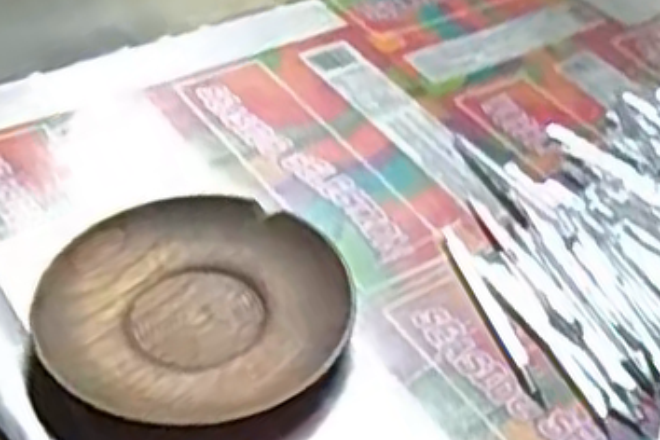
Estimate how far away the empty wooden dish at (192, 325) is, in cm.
42.3
